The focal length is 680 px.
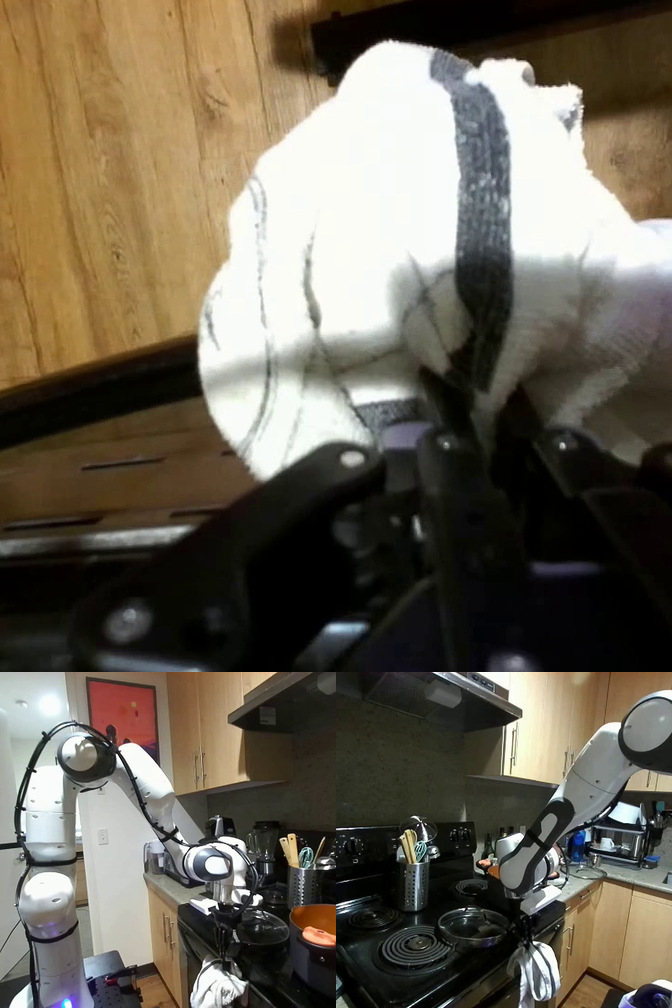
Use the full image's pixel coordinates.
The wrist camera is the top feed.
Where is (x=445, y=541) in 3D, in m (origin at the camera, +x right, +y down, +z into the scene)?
(0.015, 0.028, 0.092)

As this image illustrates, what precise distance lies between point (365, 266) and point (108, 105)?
1.084 m

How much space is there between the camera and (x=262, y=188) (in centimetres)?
16.7

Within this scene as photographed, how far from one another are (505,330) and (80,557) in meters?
0.156

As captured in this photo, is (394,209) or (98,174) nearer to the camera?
(394,209)

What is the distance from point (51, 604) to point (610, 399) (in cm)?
16.2

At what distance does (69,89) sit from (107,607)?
118.4 centimetres

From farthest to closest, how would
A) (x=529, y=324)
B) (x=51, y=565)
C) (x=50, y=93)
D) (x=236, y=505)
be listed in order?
(x=50, y=93), (x=51, y=565), (x=529, y=324), (x=236, y=505)

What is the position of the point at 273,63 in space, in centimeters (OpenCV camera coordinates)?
(-9.6, -41.7, 104.9)

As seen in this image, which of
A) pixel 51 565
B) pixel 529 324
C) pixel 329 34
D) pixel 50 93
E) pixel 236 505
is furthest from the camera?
pixel 50 93

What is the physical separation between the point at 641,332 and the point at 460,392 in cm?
4.4

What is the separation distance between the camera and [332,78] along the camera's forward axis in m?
1.007

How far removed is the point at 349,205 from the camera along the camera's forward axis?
0.157 metres

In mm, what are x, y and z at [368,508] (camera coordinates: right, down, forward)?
(6, 30, 118)

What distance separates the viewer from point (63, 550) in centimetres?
22.2

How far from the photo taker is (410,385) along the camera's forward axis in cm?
15.4

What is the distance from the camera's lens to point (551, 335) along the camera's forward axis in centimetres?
14.9

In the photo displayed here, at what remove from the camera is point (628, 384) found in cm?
15.9

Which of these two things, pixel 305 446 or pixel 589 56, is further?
pixel 589 56

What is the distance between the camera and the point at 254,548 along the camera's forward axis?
9.7 centimetres

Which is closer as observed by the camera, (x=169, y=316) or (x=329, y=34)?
(x=329, y=34)

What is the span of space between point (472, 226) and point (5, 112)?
1.196 m

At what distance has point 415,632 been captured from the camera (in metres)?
0.085
